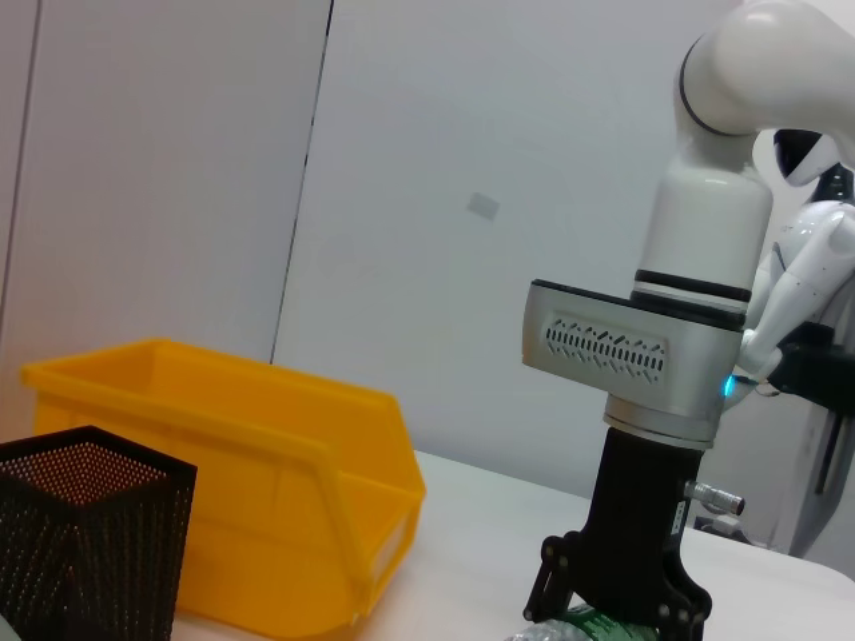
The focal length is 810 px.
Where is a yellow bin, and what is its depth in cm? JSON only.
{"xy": [213, 482], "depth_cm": 44.1}
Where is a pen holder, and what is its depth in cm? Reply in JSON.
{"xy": [88, 546], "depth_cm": 33.2}
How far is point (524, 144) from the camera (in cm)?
82.3
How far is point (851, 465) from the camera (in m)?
1.951
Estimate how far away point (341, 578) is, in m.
0.430
